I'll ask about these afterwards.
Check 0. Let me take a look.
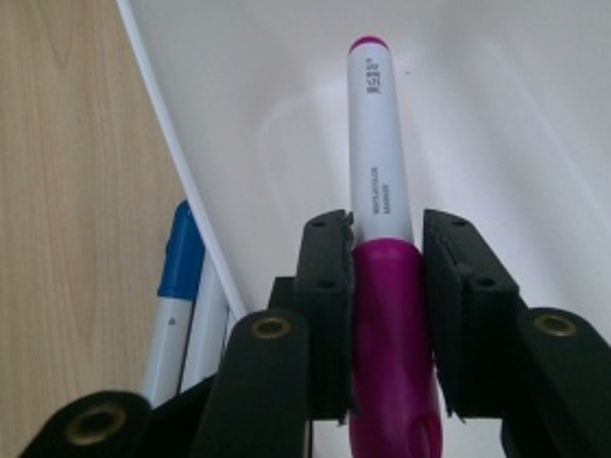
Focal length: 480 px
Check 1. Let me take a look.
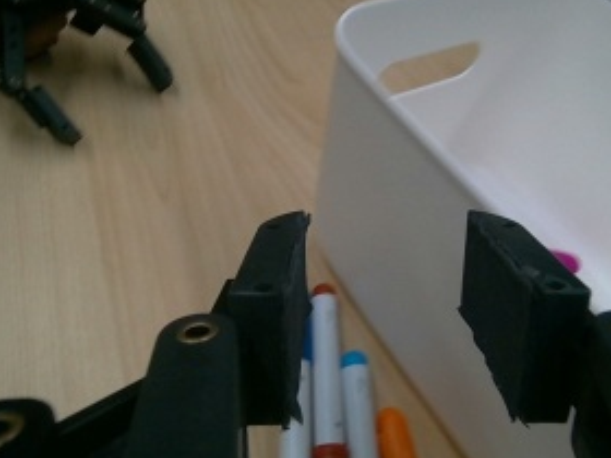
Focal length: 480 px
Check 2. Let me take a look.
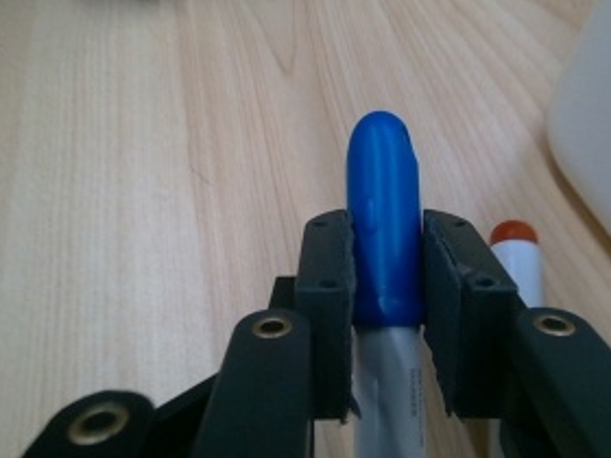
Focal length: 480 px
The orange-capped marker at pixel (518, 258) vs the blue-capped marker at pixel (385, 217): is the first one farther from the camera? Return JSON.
{"estimate": true}
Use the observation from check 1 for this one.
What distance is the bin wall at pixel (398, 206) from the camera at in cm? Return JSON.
{"estimate_cm": 19}
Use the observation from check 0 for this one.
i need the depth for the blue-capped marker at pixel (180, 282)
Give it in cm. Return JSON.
{"estimate_cm": 22}
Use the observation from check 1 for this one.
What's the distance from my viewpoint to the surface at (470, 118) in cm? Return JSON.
{"estimate_cm": 33}
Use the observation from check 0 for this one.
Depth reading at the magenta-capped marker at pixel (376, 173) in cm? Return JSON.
{"estimate_cm": 12}
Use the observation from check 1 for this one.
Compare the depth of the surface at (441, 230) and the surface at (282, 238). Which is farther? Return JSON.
{"estimate": "surface at (441, 230)"}
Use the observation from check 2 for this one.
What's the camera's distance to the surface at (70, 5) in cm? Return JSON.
{"estimate_cm": 22}
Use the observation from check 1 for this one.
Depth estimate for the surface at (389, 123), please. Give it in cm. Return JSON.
{"estimate_cm": 17}
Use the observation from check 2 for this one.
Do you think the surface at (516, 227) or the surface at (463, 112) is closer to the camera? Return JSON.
{"estimate": "surface at (516, 227)"}
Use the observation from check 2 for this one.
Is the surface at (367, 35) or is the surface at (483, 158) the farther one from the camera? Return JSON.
{"estimate": "surface at (367, 35)"}
